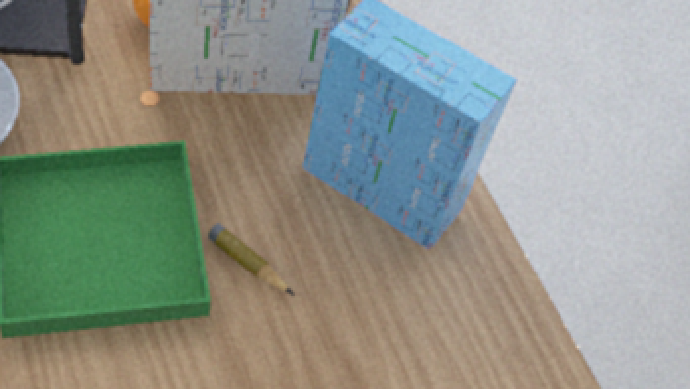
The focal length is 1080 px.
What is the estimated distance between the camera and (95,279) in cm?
101.2

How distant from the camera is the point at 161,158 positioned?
1.09 meters

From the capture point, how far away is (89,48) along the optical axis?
1171mm

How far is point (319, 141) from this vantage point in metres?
1.07

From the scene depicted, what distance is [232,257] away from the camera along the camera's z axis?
3.418 feet

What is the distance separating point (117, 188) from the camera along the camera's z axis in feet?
3.52

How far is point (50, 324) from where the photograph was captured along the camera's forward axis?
3.162 feet
